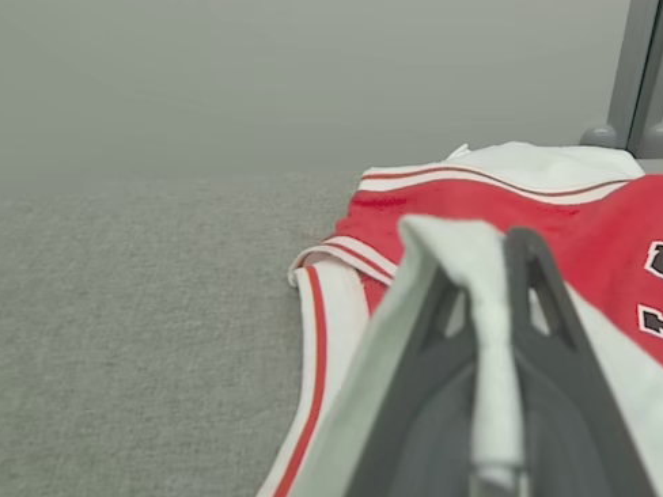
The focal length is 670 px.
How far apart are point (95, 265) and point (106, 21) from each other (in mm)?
373

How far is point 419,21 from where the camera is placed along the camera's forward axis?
0.604 metres

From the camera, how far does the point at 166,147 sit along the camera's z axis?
702mm

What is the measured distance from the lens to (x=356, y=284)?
0.890ft

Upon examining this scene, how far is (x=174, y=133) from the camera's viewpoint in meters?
0.691

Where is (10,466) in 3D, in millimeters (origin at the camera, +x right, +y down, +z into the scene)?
(-96, 67, 239)

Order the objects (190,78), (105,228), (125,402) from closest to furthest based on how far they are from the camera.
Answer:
(125,402) → (105,228) → (190,78)

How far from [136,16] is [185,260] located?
37.7cm

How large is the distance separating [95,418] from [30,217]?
0.511ft

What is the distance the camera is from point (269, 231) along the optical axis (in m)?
0.336

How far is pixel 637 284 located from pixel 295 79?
461mm

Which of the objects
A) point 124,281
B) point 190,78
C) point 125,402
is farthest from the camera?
point 190,78

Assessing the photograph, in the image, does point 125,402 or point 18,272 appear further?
point 18,272

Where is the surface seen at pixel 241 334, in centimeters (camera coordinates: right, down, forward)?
(-3.3, 3.3, 27.4)

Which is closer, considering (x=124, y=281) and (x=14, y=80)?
(x=124, y=281)

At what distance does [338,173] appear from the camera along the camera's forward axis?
390mm

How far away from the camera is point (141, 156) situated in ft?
2.326

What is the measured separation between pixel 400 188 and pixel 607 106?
421 mm

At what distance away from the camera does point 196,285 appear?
0.997 ft

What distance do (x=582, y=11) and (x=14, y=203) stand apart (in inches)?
18.92

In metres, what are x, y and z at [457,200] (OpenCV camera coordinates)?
(0.058, -0.022, 0.312)

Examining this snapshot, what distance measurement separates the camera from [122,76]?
2.160 ft

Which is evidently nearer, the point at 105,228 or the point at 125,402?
the point at 125,402
